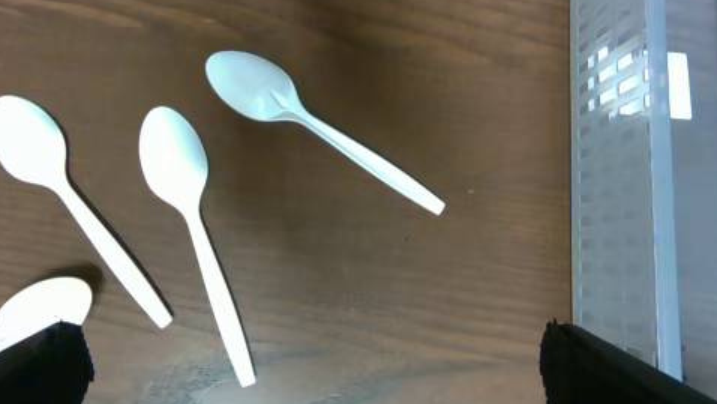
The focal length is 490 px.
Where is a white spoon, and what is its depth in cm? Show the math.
Position in the image: (174, 161)
Opposite edges: (158, 107), (231, 362)
Apparent size = √((231 - 158)² + (362 - 107)²) = 265 px
Real size ≈ 15.4 cm
Distance = focal length × real size / apparent size = 490 × 15.4 / 265 = 28.5 cm
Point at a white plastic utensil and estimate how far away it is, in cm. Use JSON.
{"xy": [27, 140], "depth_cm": 28.4}
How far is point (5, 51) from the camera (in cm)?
29.4
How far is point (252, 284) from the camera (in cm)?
28.0
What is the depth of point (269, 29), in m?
0.306
